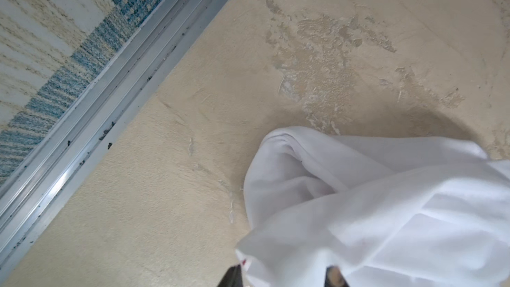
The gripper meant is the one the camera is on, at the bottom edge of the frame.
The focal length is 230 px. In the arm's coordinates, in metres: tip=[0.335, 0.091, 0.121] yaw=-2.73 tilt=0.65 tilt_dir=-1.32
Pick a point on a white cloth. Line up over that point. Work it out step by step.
White cloth: at (407, 263)
Spot straight below the gripper: (266, 234)
Error right in the picture ≈ 0.083 m
Error up in the picture ≈ -0.008 m
Picture right, in the arm's axes = (cos(yaw), sin(yaw)) = (cos(-2.73), sin(-2.73)) = (-0.916, -0.400)
Picture up, in the arm's axes = (-sin(yaw), cos(yaw)) = (0.400, -0.916)
Move = error right × picture right + error up × picture up = 0.083 × (-0.916, -0.400) + (-0.008) × (0.400, -0.916) = (-0.079, -0.026) m
New position = tip + move = (0.335, 0.091) + (-0.079, -0.026) = (0.256, 0.065) m
Distance to move = √((-0.079)² + (-0.026)²) = 0.083 m
Lined up before moving (within 0.02 m)? 0.083 ≥ 0.02, so no
